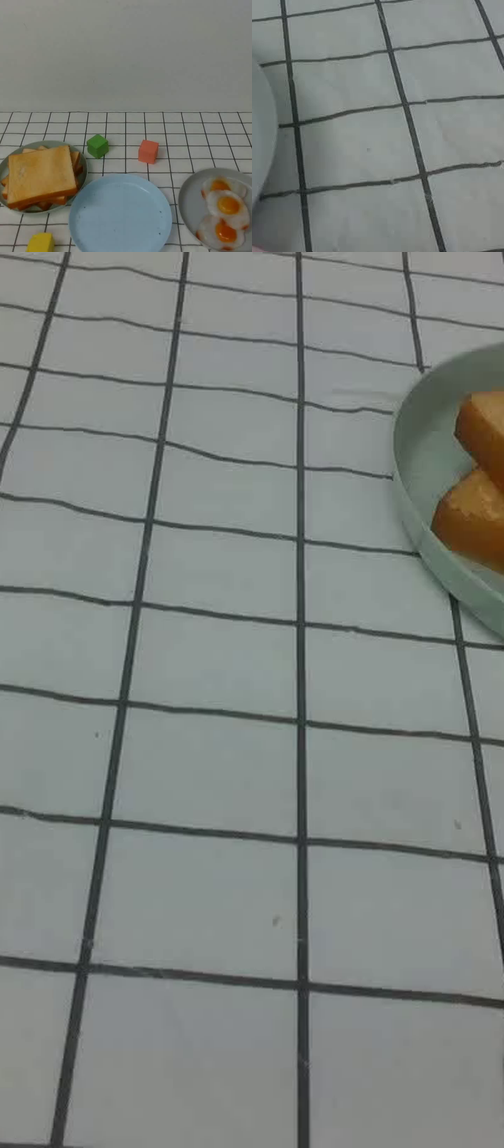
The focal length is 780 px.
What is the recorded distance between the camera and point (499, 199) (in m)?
0.30

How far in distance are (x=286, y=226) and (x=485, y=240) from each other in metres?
0.07

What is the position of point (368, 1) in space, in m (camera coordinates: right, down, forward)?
(-0.005, -0.063, 0.393)

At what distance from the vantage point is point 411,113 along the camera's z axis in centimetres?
33.3

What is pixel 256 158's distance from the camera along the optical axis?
12.39 inches

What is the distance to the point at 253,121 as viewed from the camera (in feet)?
1.08

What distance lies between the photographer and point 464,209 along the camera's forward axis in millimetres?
294

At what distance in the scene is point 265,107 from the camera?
0.33m

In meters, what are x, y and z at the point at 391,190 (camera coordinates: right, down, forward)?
(0.005, 0.025, 0.303)

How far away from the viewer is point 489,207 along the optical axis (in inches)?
11.56

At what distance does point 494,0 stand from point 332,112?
0.10 metres

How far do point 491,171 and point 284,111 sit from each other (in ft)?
0.31

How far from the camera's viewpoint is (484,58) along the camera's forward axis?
1.166 ft

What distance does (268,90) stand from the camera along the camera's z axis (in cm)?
33.0

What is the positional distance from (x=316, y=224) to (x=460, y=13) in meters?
0.14

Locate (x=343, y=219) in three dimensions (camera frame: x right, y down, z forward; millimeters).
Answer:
(-13, 35, 294)

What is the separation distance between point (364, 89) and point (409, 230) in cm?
8.1

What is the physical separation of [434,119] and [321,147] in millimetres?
49
